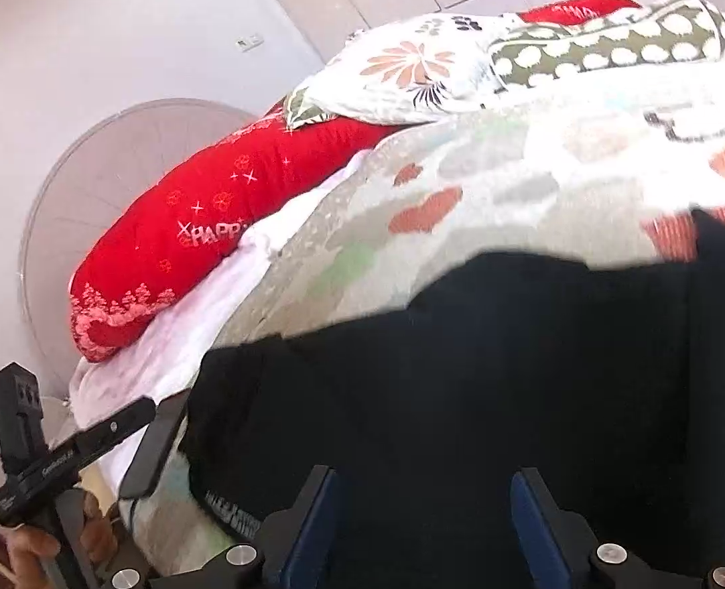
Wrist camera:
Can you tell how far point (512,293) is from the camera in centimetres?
23.0 centimeters
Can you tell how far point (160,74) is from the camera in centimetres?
160.4 centimeters
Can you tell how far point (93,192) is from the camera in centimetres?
137.5 centimeters
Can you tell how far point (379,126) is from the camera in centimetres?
81.3 centimeters
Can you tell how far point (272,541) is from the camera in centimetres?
7.8 centimeters
